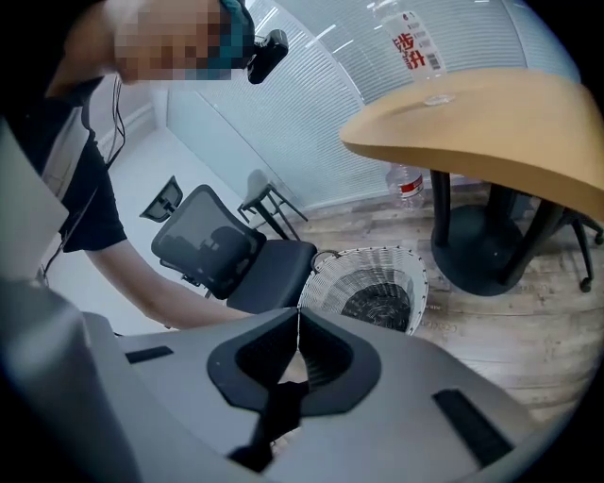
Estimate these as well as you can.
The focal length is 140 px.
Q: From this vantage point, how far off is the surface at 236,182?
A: about 198.1 cm
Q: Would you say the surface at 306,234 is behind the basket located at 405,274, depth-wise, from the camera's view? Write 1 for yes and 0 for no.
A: 1
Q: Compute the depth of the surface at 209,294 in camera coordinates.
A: about 207.6 cm
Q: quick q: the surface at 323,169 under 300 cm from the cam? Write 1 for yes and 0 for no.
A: 1
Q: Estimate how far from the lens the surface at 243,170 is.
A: about 170.0 cm
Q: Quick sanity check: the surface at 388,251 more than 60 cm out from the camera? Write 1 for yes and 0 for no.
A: 0
